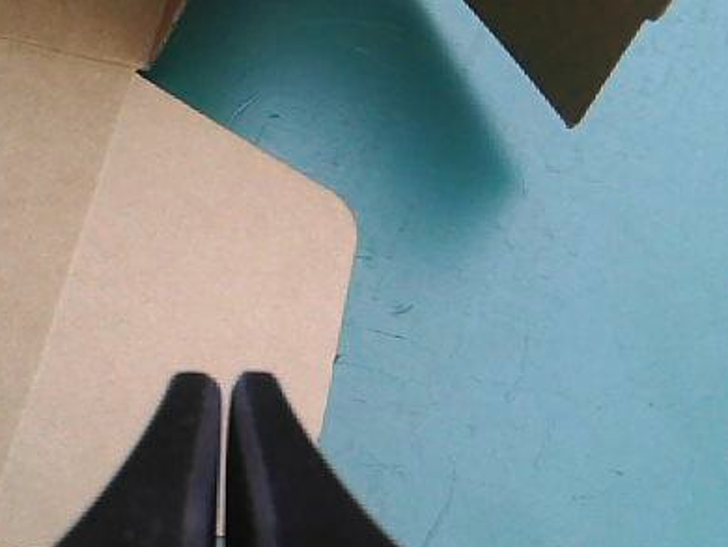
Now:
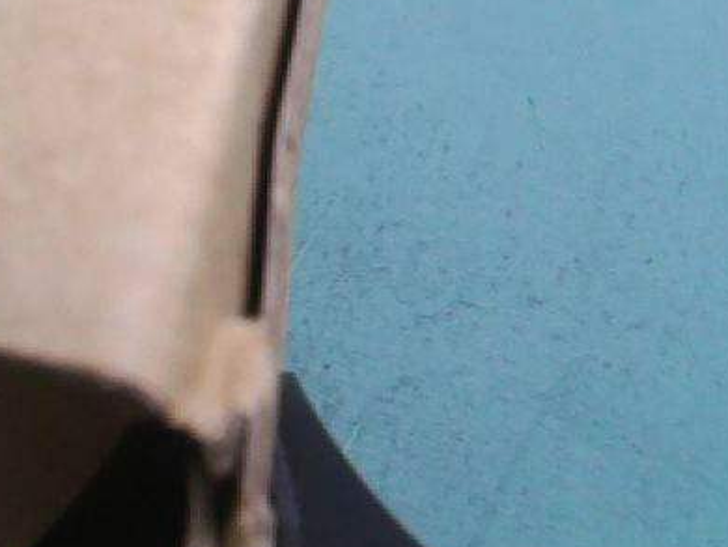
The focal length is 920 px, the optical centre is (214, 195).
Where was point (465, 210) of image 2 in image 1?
out of view
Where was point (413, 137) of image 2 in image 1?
out of view
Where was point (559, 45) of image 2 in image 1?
out of view
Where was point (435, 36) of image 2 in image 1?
out of view
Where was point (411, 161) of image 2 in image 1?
out of view
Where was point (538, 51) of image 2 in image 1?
out of view
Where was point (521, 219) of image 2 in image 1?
out of view
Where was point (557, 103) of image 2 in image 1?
out of view
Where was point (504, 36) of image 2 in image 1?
out of view
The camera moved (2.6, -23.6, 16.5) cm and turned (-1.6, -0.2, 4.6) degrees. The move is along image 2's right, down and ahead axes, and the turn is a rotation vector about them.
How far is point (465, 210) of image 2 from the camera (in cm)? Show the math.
Same point in image 1: out of view, so can't triangulate
Depth by eye ≈ 29.1 cm
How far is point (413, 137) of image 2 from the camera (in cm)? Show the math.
Same point in image 1: out of view, so can't triangulate
Depth by eye ≈ 30.1 cm
